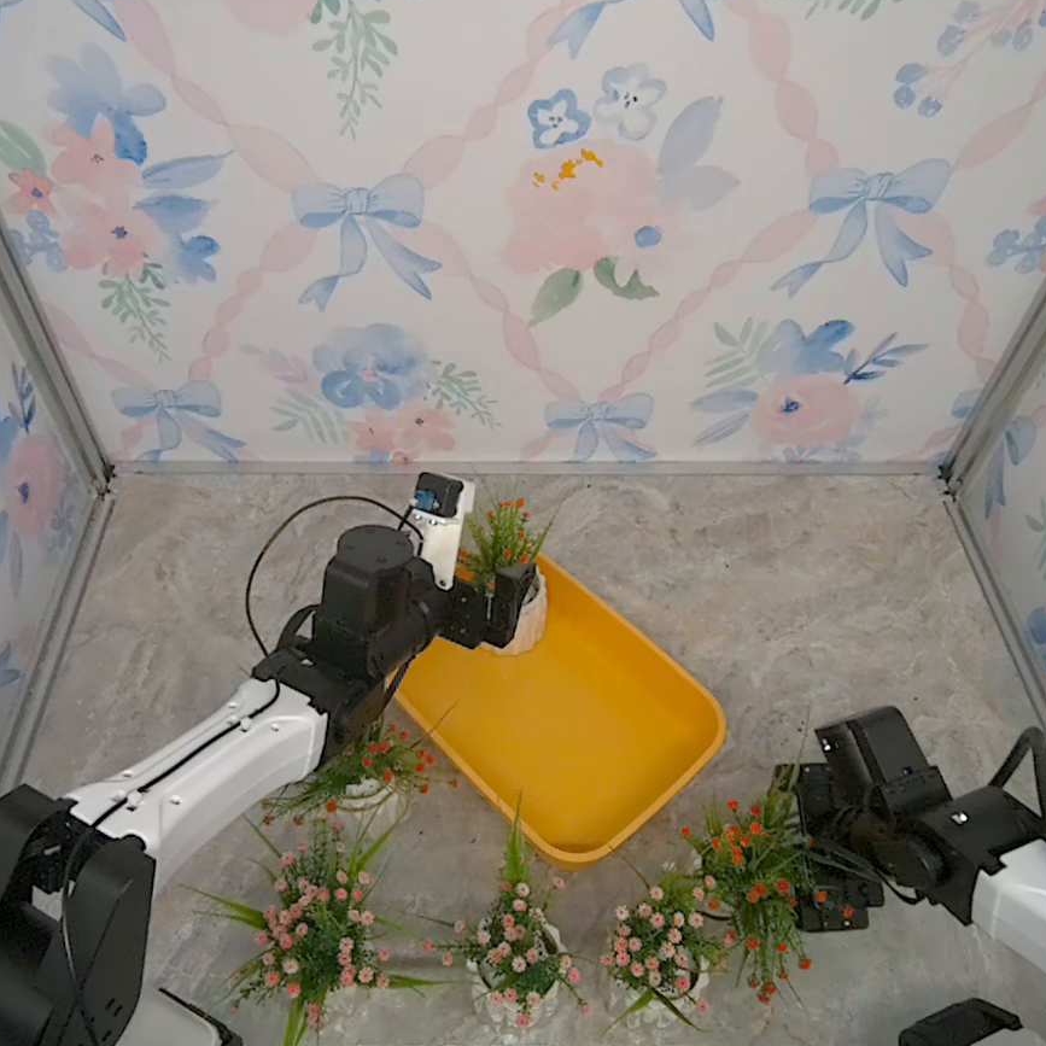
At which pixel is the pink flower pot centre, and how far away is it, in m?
(518, 963), 0.687 m
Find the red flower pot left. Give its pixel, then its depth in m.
(363, 792), 0.875 m
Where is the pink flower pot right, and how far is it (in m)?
(660, 953), 0.700 m
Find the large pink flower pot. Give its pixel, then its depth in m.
(320, 935), 0.693 m
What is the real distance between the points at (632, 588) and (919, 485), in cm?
44.3
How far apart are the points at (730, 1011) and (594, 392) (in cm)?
73.1
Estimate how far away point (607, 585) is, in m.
1.111
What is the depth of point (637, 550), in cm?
114.5
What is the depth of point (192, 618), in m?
1.078
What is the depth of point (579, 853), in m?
0.827
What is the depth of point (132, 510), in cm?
118.4
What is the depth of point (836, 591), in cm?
110.6
